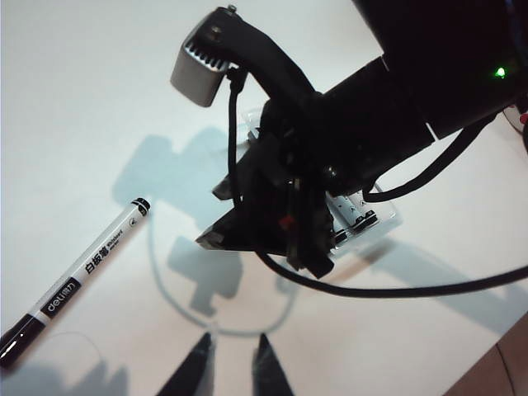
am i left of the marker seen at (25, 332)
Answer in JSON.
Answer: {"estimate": false}
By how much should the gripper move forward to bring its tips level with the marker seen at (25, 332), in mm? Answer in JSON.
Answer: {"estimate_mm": 102}
